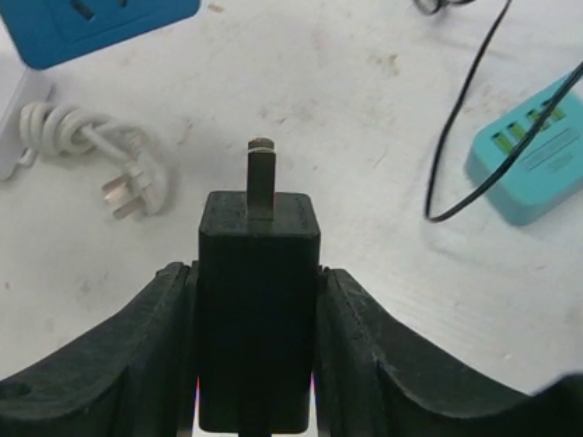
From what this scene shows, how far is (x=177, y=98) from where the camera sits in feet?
1.275

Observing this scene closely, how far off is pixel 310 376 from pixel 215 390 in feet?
0.069

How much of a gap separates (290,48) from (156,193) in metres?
0.129

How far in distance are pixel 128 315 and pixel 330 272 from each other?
47 millimetres

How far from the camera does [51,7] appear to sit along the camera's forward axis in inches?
6.93

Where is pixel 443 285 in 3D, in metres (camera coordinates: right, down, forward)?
(0.080, 0.035, 0.327)

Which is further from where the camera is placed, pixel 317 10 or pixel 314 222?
pixel 317 10

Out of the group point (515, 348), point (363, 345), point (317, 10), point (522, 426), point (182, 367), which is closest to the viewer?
point (522, 426)

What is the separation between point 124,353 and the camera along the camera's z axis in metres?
0.087

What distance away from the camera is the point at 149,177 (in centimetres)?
34.8

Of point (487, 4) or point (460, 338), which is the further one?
point (487, 4)

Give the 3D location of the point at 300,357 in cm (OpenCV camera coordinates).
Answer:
(0.2, 3.0, 13.2)

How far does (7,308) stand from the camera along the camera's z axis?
360 millimetres

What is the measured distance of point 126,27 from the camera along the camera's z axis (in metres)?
0.185

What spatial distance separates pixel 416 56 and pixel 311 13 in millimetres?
76

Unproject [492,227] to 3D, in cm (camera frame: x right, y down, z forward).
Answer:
(10.8, 0.5, 33.2)

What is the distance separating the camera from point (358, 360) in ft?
0.296

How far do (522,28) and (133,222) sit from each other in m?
0.262

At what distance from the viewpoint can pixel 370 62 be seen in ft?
1.233

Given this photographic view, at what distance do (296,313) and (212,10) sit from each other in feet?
1.069

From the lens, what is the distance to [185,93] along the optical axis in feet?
1.277

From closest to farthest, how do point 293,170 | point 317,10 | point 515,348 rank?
point 515,348
point 293,170
point 317,10

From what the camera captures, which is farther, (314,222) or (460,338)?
(460,338)
